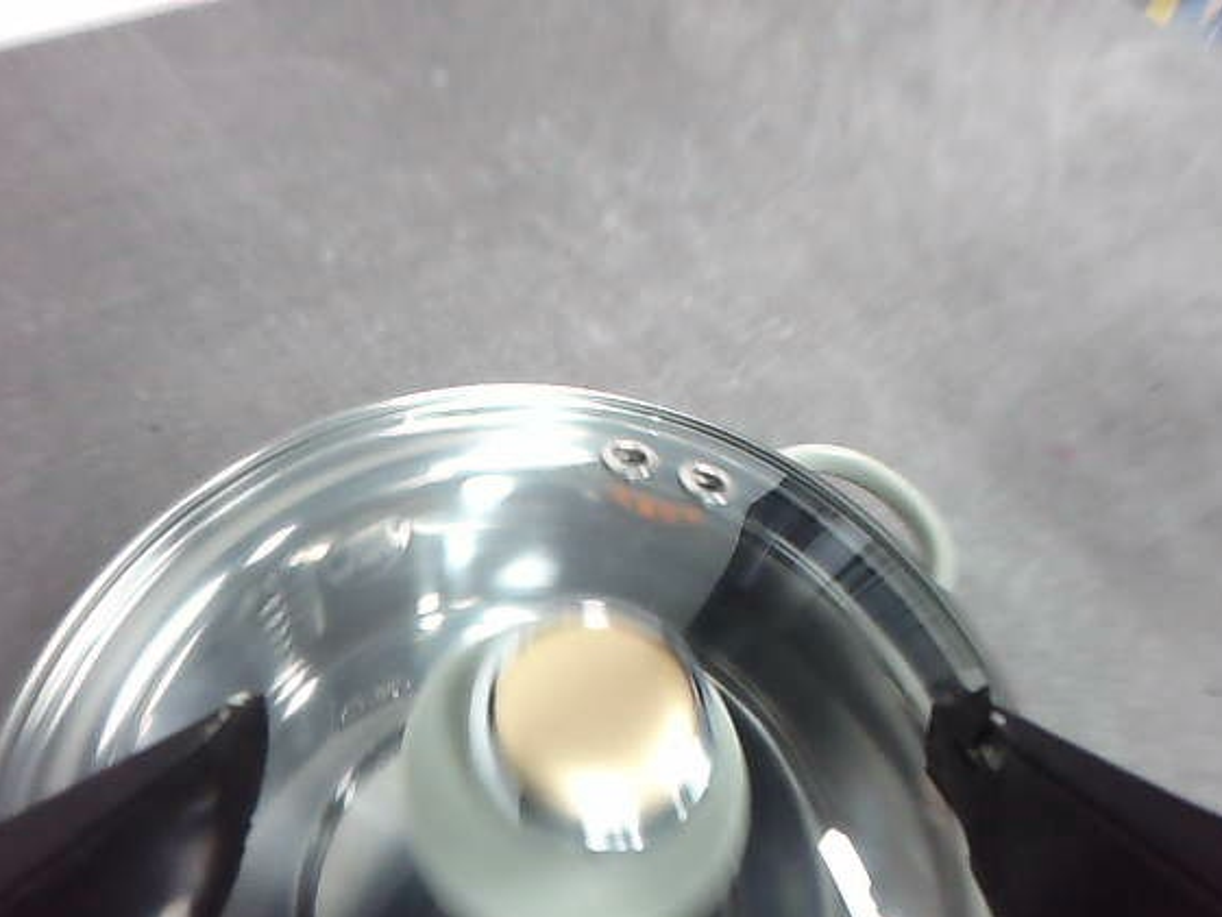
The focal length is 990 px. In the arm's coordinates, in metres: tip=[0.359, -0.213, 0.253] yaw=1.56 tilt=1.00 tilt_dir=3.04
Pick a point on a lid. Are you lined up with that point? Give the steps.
Lid: at (595, 669)
Spot straight below the gripper: (567, 851)
Error right in the image: about 0.006 m
Error up in the image: about 0.034 m
Image right, in the arm's axes = (cos(yaw), sin(yaw)) = (cos(1.56), sin(1.56)) = (0.011, 1.000)
Image up, in the arm's axes = (-sin(yaw), cos(yaw)) = (-1.000, 0.011)
Move = error right * image right + error up * image up = 0.006 * (0.011, 1.000) + 0.034 * (-1.000, 0.011) = (-0.034, 0.006) m
Target = tip + move = (0.359, -0.213) + (-0.034, 0.006) = (0.325, -0.207) m
Length of the move = sqrt((-0.034)^2 + 0.006^2) = 0.035 m
Lined up (within 0.02 m)? 0.035 >= 0.02, so no
